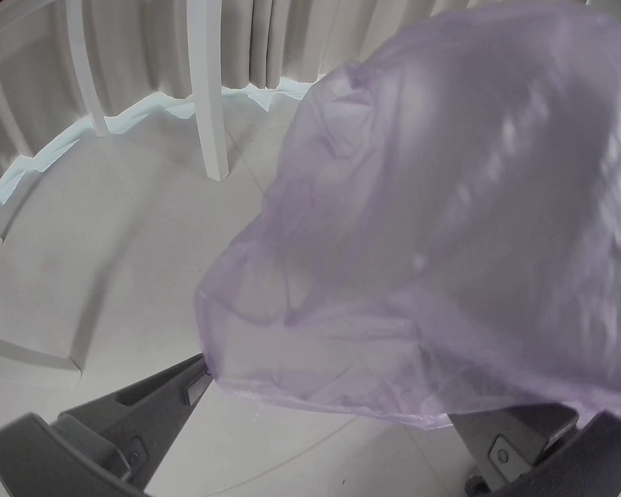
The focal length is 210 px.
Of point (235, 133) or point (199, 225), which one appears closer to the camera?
point (199, 225)

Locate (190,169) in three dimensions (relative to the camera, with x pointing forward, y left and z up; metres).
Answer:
(0.314, 0.205, 0.136)

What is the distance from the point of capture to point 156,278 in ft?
0.729

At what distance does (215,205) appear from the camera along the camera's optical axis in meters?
0.289

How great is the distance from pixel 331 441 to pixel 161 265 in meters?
0.289

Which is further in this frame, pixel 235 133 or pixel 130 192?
pixel 235 133

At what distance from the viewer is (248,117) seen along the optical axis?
0.415 meters

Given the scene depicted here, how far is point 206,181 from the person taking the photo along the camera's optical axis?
0.308m

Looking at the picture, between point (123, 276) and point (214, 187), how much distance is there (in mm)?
185

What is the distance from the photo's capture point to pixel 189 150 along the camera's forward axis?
1.101 feet

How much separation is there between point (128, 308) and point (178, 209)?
154 mm

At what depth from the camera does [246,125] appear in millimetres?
398

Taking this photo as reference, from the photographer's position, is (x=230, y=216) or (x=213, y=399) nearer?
(x=213, y=399)

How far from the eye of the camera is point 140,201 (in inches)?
10.54

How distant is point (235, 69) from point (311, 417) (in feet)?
2.283

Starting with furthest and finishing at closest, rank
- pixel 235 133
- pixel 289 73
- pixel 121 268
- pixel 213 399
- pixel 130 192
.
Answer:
pixel 289 73
pixel 235 133
pixel 130 192
pixel 121 268
pixel 213 399

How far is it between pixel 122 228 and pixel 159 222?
6.3 cm

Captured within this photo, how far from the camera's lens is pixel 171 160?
31.6 cm

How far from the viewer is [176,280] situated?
8.93 inches

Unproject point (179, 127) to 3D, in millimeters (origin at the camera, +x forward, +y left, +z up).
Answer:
(365, 282, 263)

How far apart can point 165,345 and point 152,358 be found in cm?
2.2

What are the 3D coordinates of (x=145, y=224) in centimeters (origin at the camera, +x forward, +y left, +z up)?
(25.2, 23.8, 3.5)

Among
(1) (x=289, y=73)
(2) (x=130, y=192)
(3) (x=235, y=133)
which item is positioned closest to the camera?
(2) (x=130, y=192)
